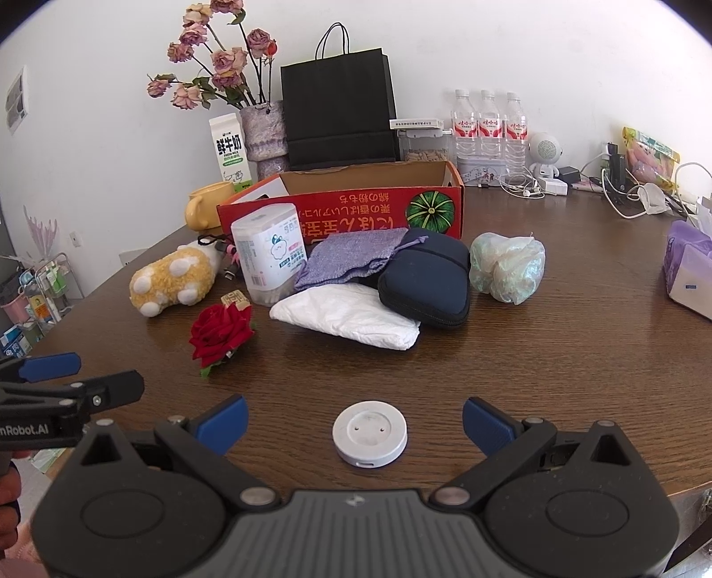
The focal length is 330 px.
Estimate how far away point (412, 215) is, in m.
0.376
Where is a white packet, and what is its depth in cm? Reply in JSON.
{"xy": [350, 315], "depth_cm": 24.2}
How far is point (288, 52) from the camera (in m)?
0.642
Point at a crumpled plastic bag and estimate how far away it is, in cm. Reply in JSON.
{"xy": [507, 267], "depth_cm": 24.1}
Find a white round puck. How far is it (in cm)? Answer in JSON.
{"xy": [369, 433], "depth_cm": 17.3}
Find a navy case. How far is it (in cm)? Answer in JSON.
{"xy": [426, 277], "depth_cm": 24.8}
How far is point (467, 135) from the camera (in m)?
0.647
